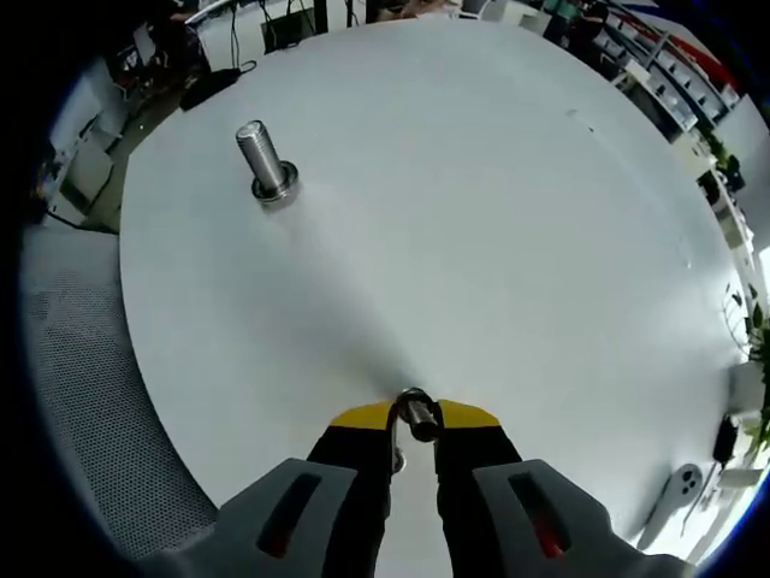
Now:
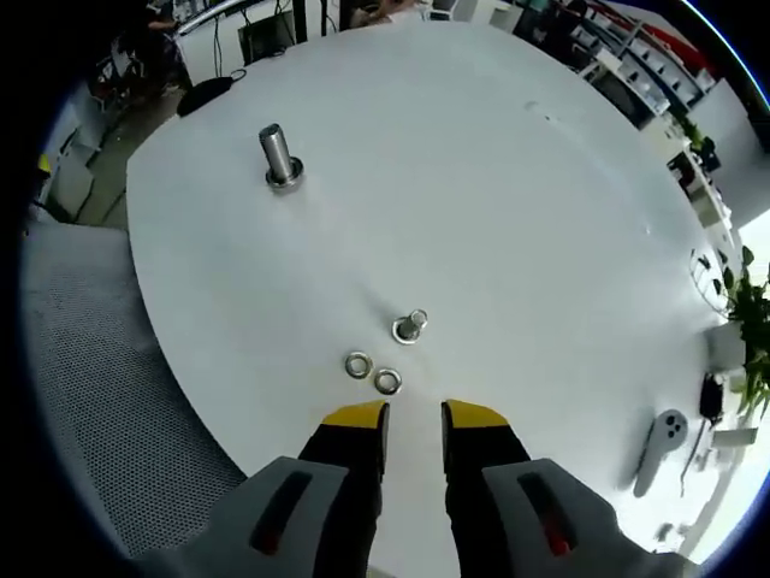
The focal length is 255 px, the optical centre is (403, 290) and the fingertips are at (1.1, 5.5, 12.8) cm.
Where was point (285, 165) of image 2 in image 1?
[274, 172]
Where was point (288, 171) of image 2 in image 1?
[278, 179]
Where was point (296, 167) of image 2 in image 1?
[289, 174]
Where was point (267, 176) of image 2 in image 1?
[254, 186]
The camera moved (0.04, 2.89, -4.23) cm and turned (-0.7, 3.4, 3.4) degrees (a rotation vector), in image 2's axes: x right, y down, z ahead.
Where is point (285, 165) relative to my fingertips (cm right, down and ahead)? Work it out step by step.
Match in image 1: (274, 172)
Lens distortion: large, but it has little effect on this depth
With the camera's turn undone = (274, 172) rotated by (0.7, -3.4, -3.4) degrees = (246, 173)
Disparity in x = 246 - 285 = -39 px
Pixels from centre = 246 - 403 = -157 px
Depth = (focal length × move right - pixels from centre × move ahead) / disparity = (255 × 0.04 - (-157) × (-4.23)) / (-39) = (10.2 - 664.11) / (-39) = -653.91 / (-39) = 16.8 cm
Right of the camera ≈ -9.3 cm
Down from the camera ≈ -9.8 cm
From the fingertips = (right, down, depth) - fingertips = (-9.3, -9.8, 16.8) - (1.1, 5.5, 12.8) = (-10.4, -15.3, 4.0) cm
Between the fingers? no
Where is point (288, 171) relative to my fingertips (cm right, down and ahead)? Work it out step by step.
Match in image 1: (278, 179)
Lens distortion: large, but it has little effect on this depth
With the camera's turn undone = (278, 179) rotated by (0.7, -3.4, -3.4) degrees = (251, 180)
Disparity in x = 251 - 288 = -37 px
Pixels from centre = 251 - 403 = -152 px
Depth = (focal length × move right - pixels from centre × move ahead) / disparity = (255 × 0.04 - (-152) × (-4.23)) / (-37) = (10.2 - 642.96) / (-37) = -632.76 / (-37) = 17.1 cm
Right of the camera ≈ -9.1 cm
Down from the camera ≈ -9.4 cm
From the fingertips = (right, down, depth) - fingertips = (-9.1, -9.4, 17.1) - (1.1, 5.5, 12.8) = (-10.2, -14.9, 4.3) cm
Between the fingers? no
